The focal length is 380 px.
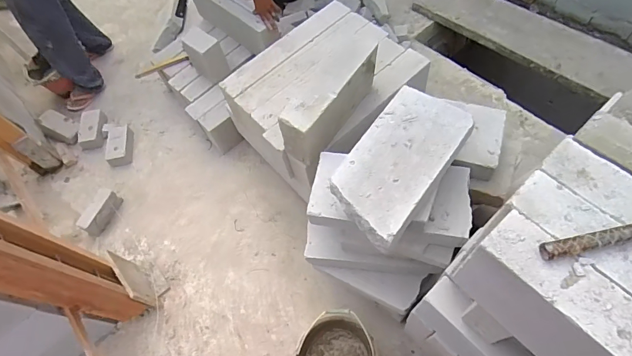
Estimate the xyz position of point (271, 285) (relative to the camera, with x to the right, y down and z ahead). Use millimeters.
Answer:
(-174, 415, 1466)

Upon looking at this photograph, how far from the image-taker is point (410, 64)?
126.3cm

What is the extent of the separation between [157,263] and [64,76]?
3.403 feet

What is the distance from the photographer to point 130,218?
5.320 feet

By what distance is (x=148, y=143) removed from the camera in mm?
1781

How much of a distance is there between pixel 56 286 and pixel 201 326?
1.732 ft

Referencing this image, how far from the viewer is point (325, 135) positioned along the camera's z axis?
44.49 inches

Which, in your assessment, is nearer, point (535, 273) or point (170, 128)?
point (535, 273)

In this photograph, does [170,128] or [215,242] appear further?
[170,128]

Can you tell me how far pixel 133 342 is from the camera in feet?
4.632

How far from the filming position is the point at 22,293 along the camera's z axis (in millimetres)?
1001

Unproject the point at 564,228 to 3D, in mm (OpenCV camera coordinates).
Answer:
(324, 66, 494)

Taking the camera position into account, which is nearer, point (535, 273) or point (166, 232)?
point (535, 273)

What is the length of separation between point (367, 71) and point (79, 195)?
1398 mm

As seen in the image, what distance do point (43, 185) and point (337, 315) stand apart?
153.1 cm

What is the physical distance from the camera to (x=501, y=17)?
181.8 cm

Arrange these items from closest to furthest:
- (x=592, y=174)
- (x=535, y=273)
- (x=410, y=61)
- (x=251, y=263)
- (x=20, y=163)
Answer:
(x=535, y=273), (x=592, y=174), (x=410, y=61), (x=251, y=263), (x=20, y=163)

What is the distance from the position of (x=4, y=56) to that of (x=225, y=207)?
5.155ft

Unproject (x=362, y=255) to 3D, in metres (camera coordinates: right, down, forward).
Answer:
(0.139, 0.232, 1.137)

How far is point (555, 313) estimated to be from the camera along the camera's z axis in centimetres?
46.3

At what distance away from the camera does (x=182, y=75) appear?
1735 mm

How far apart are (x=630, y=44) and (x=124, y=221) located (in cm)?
247.3

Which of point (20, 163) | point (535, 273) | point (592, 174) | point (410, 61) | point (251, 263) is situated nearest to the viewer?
point (535, 273)
